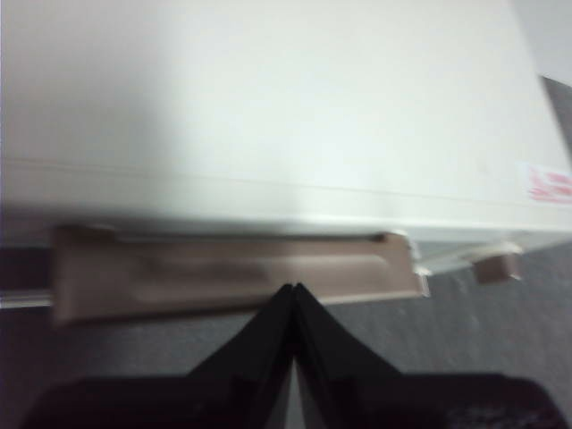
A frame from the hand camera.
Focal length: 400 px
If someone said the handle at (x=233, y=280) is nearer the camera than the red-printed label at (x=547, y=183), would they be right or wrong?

right

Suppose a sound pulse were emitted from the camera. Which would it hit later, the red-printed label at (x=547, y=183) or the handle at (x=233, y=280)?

the red-printed label

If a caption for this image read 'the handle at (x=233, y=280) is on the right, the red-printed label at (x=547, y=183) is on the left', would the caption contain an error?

yes

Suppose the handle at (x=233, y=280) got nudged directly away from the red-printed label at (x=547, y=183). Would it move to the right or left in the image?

left

